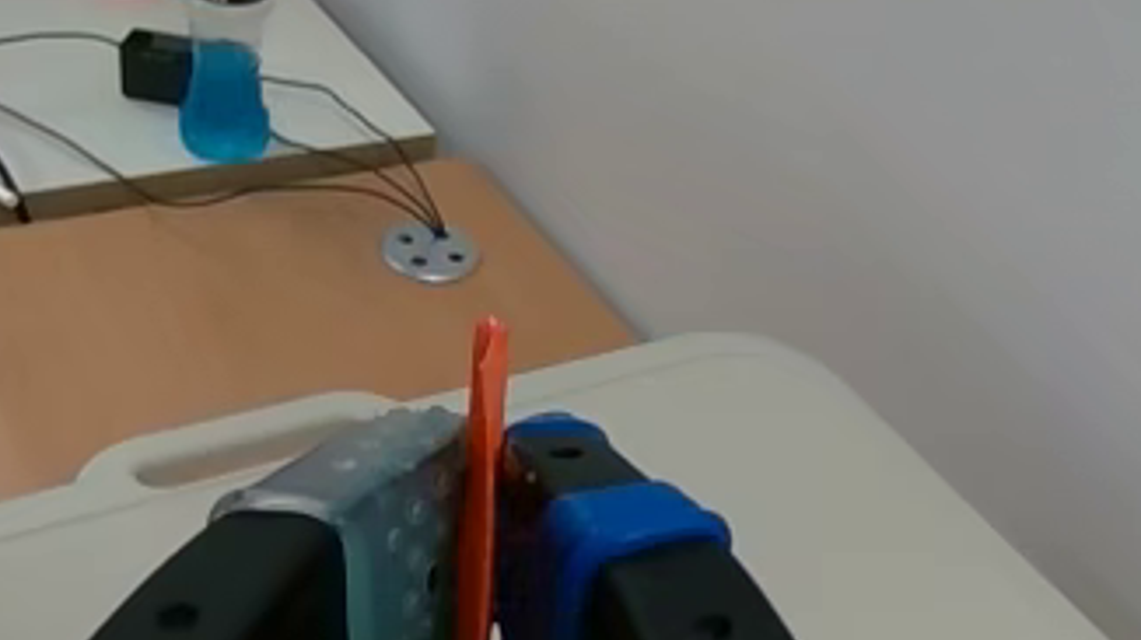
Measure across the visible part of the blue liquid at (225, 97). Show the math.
Physical size ≈ 9.1 cm
Edge pixels: (225, 43), (225, 162)
Size in the image = 162 - 43 = 119 px
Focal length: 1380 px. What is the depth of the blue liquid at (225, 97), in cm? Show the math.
Distance from the camera = focal length * physical size / size in the image = 1380 * 9.1 / 119 = 105.5 cm
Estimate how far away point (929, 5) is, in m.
0.737
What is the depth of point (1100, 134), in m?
0.672
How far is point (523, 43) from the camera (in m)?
1.055
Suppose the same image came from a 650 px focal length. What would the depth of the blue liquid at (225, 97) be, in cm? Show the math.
Distance from the camera = focal length * physical size / size in the image = 650 * 9.1 / 119 = 49.7 cm
